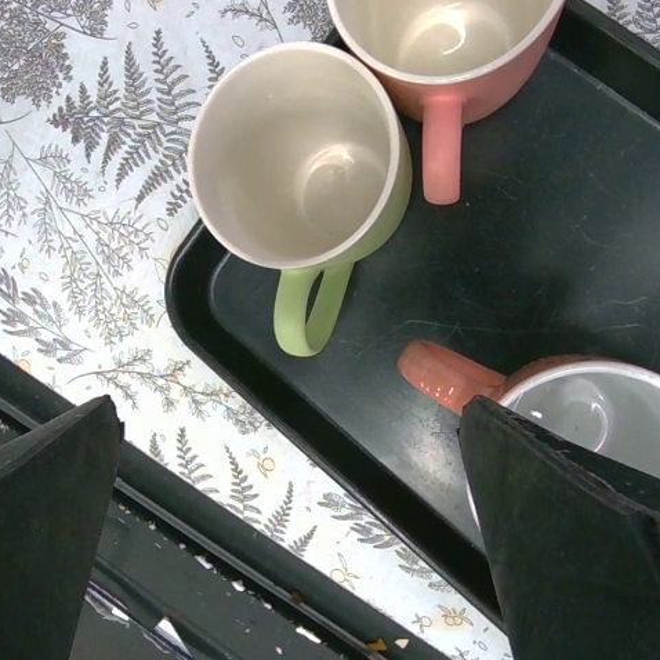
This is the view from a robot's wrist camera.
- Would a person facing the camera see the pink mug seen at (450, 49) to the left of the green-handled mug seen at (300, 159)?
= yes
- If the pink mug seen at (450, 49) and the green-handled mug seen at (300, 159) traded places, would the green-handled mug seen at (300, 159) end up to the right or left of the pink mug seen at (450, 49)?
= right
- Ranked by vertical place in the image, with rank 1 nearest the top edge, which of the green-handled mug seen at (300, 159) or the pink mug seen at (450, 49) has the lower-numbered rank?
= the pink mug
